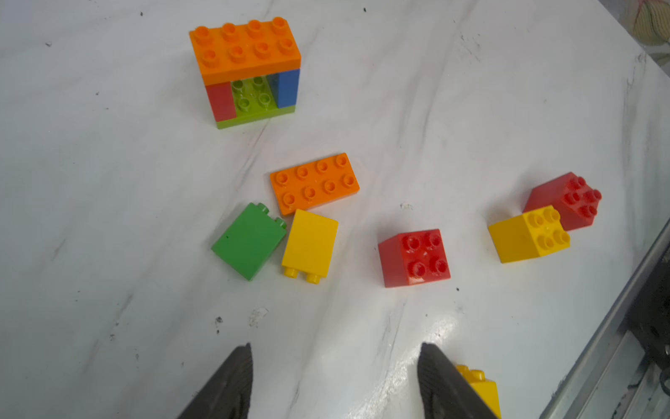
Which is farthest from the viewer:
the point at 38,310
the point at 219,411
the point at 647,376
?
the point at 647,376

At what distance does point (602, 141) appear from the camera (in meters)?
0.31

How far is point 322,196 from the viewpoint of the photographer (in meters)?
0.21

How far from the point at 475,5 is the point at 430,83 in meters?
0.14

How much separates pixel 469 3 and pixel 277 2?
0.23 meters

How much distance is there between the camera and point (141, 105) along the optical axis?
0.21 metres

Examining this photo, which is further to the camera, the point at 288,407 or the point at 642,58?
the point at 642,58

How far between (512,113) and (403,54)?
129mm

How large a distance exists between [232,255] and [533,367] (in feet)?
0.79

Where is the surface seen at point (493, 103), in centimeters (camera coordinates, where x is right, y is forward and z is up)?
(16.6, 29.1, 10.4)

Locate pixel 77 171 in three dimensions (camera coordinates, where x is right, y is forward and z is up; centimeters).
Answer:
(-17.2, 19.0, 2.4)

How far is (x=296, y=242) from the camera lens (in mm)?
193

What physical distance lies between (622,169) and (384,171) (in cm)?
28.2

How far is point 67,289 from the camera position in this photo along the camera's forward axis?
172 millimetres

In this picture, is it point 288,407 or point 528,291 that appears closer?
point 288,407

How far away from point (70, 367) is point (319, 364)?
5.57 inches

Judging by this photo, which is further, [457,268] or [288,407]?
[457,268]

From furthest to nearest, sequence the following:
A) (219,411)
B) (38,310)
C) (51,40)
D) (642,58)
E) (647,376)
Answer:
1. (642,58)
2. (647,376)
3. (51,40)
4. (38,310)
5. (219,411)

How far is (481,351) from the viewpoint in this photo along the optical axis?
0.22 metres

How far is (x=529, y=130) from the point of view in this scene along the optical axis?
11.48 inches

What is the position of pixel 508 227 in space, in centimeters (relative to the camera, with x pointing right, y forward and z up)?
(14.0, 22.7, -1.3)

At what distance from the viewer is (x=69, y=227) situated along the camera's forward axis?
18.0 cm

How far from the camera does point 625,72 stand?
0.36 m
